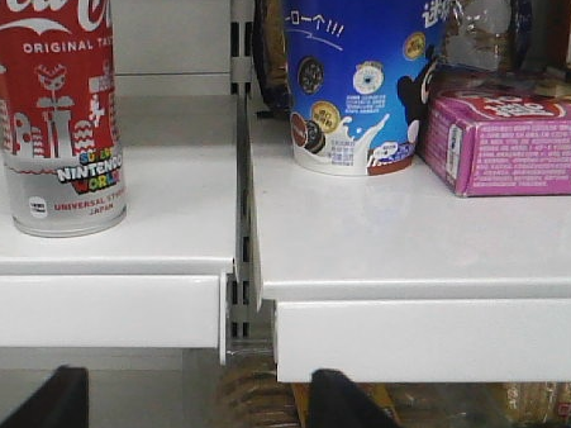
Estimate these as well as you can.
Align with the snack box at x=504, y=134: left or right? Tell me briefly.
Confirmed: right.
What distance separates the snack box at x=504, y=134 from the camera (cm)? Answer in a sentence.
The snack box at x=504, y=134 sits about 28.2 cm away.
